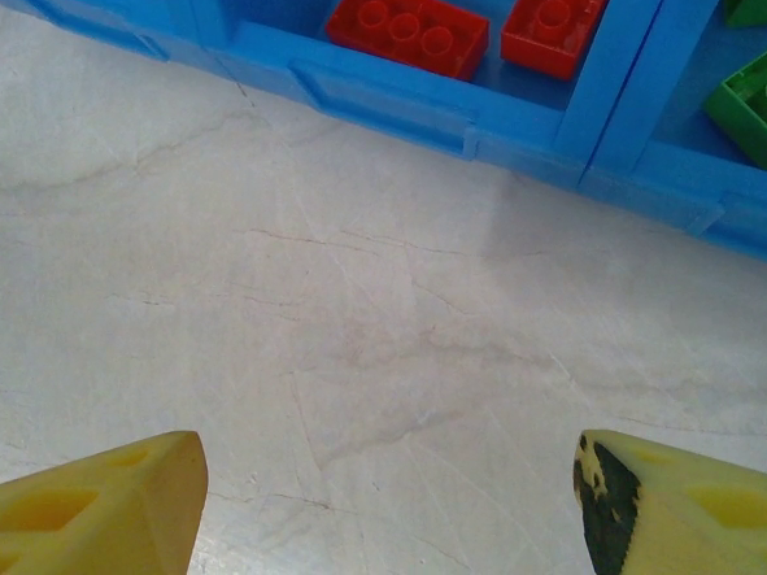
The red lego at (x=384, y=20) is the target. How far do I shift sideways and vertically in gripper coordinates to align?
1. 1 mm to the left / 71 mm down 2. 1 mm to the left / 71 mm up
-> 2. 1 mm to the left / 71 mm up
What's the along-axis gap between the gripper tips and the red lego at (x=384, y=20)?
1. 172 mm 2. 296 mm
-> 1. 172 mm
